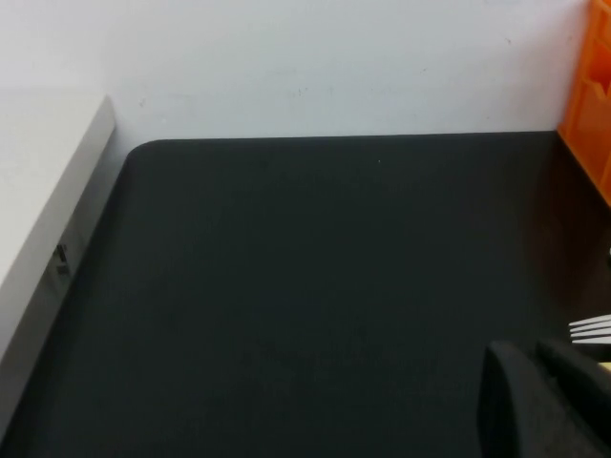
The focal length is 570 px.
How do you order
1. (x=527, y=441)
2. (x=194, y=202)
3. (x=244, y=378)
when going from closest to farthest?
(x=527, y=441), (x=244, y=378), (x=194, y=202)

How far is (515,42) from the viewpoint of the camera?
1.621ft

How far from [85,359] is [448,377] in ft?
0.713

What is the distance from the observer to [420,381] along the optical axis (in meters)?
0.333

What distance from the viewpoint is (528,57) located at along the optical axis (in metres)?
0.502

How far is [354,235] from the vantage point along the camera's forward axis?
0.434 metres

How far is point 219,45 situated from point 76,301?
0.252 metres

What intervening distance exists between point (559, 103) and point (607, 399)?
1.642 ft

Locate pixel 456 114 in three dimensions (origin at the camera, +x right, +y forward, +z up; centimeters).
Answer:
(14.4, 53.7, 11.4)

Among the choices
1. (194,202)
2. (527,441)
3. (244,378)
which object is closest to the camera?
(527,441)

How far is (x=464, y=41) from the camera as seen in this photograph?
49.6cm

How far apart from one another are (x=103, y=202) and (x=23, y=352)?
0.199 m

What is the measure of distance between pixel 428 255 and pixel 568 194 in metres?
0.139

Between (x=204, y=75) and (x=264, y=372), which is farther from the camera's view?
(x=204, y=75)

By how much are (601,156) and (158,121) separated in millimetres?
387

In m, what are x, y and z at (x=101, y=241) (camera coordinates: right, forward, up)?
(-0.152, 0.439, -0.004)

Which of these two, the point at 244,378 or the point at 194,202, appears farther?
the point at 194,202

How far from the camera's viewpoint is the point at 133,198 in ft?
1.575

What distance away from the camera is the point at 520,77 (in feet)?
1.685

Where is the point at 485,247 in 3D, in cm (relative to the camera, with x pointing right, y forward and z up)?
(13.3, 41.8, -0.8)

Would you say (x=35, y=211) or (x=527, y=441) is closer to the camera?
(x=527, y=441)

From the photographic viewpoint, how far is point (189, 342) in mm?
361

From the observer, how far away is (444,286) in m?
0.390
